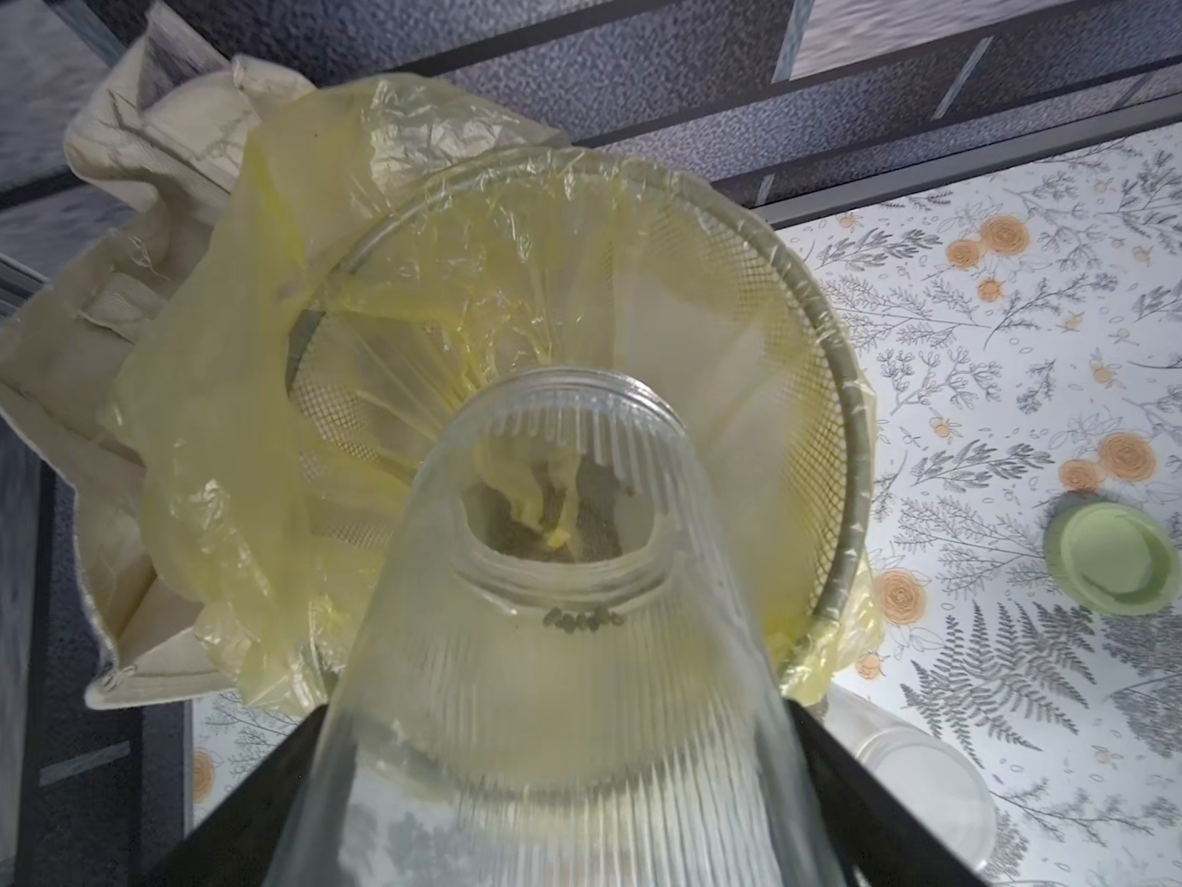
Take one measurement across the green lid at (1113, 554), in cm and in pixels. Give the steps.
Real span ≈ 7.9 cm
Edge pixels: (1113, 503), (1113, 613)
Span in pixels = 613 - 503 = 110 px
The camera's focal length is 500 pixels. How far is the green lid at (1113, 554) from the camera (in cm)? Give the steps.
Depth = focal length · real span / span in pixels = 500 · 7.9 / 110 = 35.9 cm
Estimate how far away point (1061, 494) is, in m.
0.405
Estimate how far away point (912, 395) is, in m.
0.437
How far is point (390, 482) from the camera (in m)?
0.256
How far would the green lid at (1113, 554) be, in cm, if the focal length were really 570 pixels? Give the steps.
Depth = focal length · real span / span in pixels = 570 · 7.9 / 110 = 40.9 cm
